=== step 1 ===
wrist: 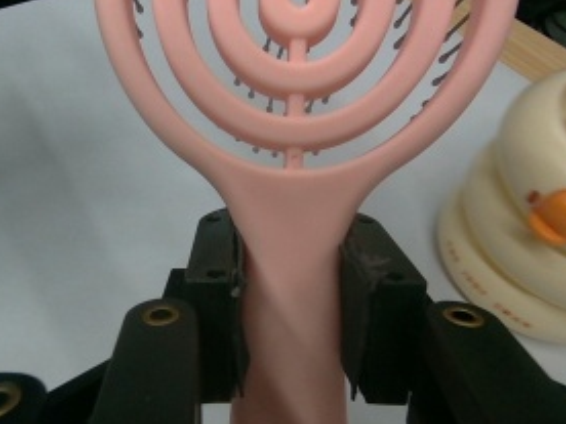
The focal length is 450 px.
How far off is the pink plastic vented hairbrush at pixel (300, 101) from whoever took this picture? roughly 6.9 cm
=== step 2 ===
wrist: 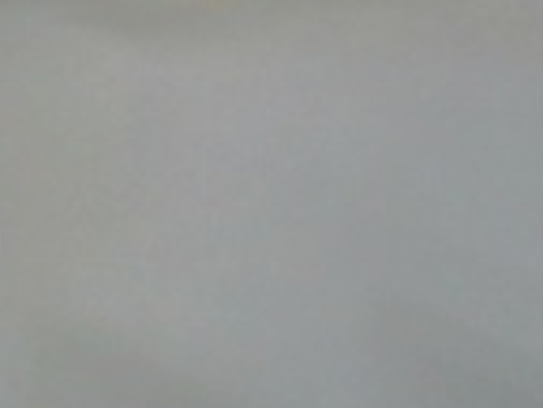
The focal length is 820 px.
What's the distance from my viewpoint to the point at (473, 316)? roughly 20.1 cm
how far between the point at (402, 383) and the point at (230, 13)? roughly 17.2 cm
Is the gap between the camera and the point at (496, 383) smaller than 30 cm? yes
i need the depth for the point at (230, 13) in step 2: roughly 31.1 cm
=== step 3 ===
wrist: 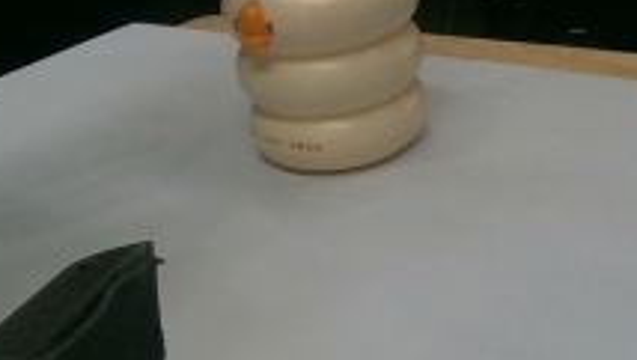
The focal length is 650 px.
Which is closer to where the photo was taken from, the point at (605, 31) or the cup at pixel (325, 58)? the cup at pixel (325, 58)
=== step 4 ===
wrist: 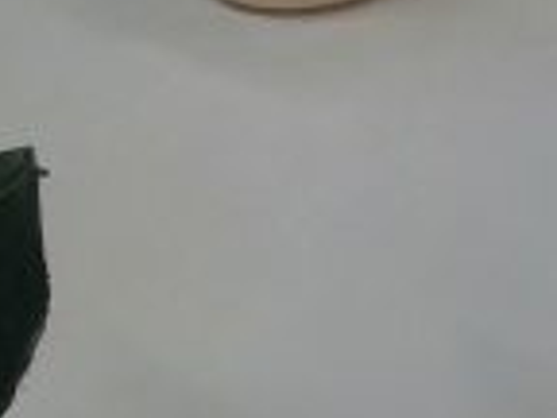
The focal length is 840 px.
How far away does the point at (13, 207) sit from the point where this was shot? roughly 8.2 cm
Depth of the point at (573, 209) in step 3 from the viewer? roughly 29.1 cm
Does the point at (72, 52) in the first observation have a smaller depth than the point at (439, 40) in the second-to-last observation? yes
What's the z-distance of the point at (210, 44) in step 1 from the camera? roughly 34.5 cm
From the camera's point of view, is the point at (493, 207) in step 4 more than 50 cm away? no
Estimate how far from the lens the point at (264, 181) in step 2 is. roughly 24.0 cm
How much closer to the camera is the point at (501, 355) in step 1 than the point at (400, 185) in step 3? 27.0 cm
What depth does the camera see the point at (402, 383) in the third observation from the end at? roughly 18.9 cm
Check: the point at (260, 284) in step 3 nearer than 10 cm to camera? no
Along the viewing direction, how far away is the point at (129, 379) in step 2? roughly 19.3 cm
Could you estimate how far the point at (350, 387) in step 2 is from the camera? roughly 18.9 cm
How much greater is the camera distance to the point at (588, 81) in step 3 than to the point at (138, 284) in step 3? roughly 32.2 cm
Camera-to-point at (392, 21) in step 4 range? roughly 31.8 cm
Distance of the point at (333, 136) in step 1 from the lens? roughly 7.0 cm
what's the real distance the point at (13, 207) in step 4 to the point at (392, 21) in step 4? roughly 25.6 cm
